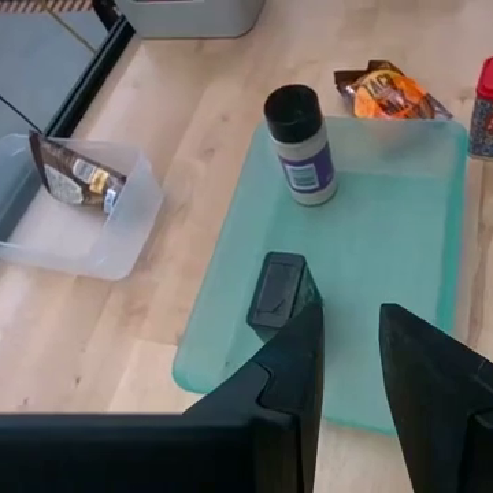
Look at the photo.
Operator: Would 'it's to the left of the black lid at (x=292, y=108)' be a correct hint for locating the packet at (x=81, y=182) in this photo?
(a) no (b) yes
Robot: b
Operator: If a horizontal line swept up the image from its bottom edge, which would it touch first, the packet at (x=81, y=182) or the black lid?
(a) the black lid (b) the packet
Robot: b
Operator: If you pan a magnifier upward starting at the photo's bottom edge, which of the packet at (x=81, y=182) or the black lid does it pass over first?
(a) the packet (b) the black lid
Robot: a
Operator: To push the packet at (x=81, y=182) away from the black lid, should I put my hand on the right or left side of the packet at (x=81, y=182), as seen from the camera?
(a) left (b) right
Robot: b
